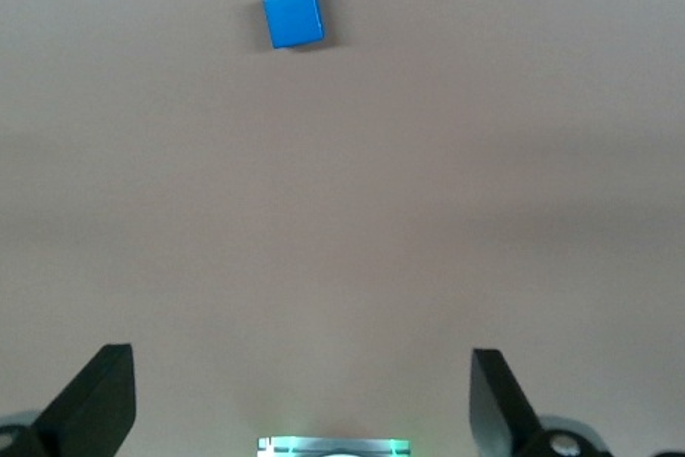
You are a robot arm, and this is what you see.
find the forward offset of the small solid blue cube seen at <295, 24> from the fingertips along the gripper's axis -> Roughly 0.405 meters.
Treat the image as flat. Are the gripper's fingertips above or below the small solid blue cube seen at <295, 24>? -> The gripper's fingertips appear below the small solid blue cube seen at <295, 24> in the image.
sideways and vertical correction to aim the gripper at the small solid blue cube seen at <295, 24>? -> You'd go 0.035 meters left and 0.138 meters up.
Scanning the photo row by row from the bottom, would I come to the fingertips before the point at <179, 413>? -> No.
